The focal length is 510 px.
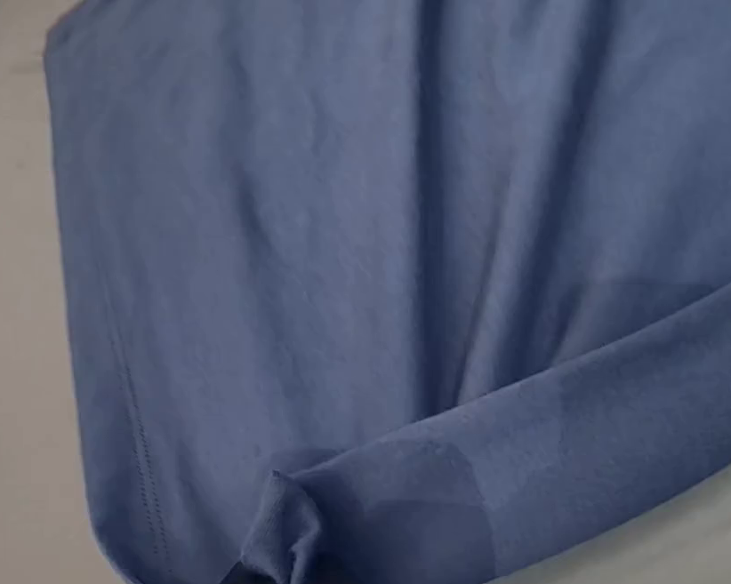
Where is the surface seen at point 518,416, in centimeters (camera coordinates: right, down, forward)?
(3.6, 2.8, 11.1)

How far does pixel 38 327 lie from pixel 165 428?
0.080 meters

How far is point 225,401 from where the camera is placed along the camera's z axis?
0.138 metres

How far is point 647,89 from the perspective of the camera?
146 millimetres

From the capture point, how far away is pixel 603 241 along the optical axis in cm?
13.0

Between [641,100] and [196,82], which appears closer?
[641,100]

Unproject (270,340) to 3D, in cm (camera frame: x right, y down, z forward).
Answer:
(-2.7, 1.4, 14.3)

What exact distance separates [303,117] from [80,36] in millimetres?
255

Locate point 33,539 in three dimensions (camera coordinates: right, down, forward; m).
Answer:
(-0.106, 0.080, 0.126)

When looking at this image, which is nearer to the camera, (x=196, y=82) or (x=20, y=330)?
(x=20, y=330)

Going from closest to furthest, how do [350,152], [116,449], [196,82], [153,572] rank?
[153,572] < [116,449] < [350,152] < [196,82]

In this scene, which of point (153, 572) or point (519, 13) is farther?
point (519, 13)

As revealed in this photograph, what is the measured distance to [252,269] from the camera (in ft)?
0.504

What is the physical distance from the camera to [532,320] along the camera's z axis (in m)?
0.127

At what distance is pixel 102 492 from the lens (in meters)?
0.130

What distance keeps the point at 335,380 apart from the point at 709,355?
0.319 ft

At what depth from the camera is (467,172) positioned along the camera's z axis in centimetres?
15.3

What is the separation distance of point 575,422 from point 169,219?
0.482 feet

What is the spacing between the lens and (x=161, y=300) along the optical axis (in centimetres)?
16.0

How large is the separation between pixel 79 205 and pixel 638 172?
0.215m

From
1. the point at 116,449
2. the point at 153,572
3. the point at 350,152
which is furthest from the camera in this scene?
the point at 350,152

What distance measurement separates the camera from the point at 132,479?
0.133 metres

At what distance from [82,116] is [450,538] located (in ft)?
0.869
